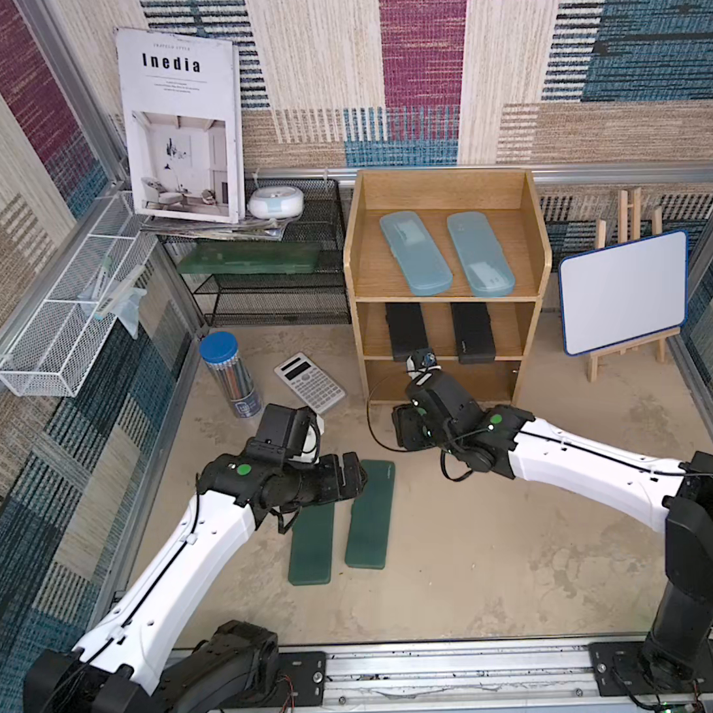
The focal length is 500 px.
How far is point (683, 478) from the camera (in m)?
0.48
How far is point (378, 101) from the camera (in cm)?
86.2
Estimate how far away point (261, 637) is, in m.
0.67
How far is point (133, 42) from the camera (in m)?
0.75
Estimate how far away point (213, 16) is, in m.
0.76
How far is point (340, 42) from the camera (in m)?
0.79
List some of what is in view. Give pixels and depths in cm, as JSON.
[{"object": "blue-lidded pencil tube", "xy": [219, 350], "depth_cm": 90.9}, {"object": "white wire mesh basket", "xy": [55, 353], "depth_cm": 71.9}, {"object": "white Inedia magazine", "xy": [183, 92], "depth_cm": 77.2}, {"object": "small whiteboard on easel", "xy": [612, 296], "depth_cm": 100.5}, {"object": "black wire rack", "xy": [221, 298], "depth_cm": 118.3}, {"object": "white round device", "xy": [270, 201], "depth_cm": 88.5}]
